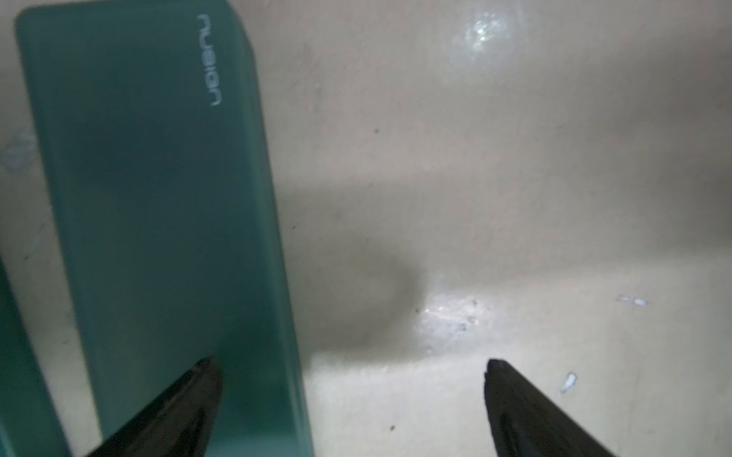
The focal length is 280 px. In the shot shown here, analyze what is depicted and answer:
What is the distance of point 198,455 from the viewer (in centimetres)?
8.2

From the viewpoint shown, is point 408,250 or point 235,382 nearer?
point 235,382

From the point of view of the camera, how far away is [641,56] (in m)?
0.12

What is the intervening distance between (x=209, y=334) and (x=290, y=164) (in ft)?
0.21

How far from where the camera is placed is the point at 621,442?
0.15 m

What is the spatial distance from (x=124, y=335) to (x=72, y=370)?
5.5 centimetres

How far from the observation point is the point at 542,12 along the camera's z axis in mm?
117

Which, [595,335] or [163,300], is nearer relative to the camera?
[163,300]

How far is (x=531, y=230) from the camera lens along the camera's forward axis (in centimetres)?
12.8

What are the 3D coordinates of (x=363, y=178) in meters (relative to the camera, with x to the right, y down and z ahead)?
(-0.001, -0.020, 0.116)

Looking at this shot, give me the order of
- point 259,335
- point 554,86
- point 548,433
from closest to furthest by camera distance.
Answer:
point 548,433, point 259,335, point 554,86

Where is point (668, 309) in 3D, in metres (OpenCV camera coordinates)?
(0.147, 0.036, 0.141)

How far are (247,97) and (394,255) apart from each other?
0.08 meters

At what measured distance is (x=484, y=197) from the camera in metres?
0.12

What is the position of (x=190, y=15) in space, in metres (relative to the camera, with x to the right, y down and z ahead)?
(-0.055, -0.062, 0.081)

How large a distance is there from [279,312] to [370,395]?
0.209 feet

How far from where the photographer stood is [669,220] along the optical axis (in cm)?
13.5

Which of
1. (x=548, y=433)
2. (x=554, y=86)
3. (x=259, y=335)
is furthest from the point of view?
(x=554, y=86)

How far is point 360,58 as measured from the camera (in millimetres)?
110

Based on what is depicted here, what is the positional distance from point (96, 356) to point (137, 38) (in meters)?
0.10

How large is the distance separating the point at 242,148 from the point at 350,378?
0.331 ft

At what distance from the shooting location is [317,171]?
11.3 centimetres
